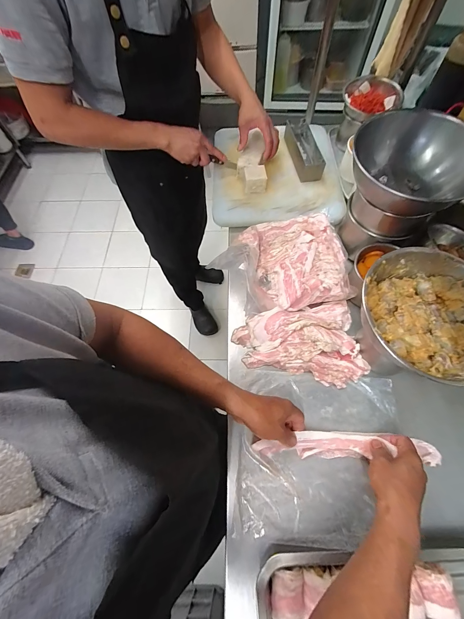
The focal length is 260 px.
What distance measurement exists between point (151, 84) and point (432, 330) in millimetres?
717

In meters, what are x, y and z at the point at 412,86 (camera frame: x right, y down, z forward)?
(1.038, -1.281, 1.470)

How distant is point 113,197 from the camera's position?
1.979 meters

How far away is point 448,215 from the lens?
506mm

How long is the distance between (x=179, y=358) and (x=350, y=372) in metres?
0.321

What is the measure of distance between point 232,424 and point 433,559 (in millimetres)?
315

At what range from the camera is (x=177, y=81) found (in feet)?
1.851

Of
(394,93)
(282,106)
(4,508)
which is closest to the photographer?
(4,508)

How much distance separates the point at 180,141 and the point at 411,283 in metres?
0.595

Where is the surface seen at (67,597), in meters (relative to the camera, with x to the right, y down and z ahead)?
(-0.089, 0.155, 0.138)

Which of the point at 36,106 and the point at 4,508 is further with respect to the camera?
the point at 36,106

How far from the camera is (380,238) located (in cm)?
52.3

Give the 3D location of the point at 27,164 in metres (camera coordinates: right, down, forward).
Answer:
(-1.637, -1.161, 2.043)

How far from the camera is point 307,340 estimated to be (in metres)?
0.489

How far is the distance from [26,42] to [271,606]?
0.903 m

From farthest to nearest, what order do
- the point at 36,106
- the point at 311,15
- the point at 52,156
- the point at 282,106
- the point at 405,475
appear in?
1. the point at 52,156
2. the point at 282,106
3. the point at 311,15
4. the point at 36,106
5. the point at 405,475

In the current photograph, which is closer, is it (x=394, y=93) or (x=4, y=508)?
(x=4, y=508)

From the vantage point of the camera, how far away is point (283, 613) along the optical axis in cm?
33.1

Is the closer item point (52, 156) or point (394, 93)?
point (394, 93)

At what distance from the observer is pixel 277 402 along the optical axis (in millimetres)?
396

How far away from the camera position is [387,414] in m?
0.456

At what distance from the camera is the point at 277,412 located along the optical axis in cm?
38.6

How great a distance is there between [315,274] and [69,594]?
1.737 feet
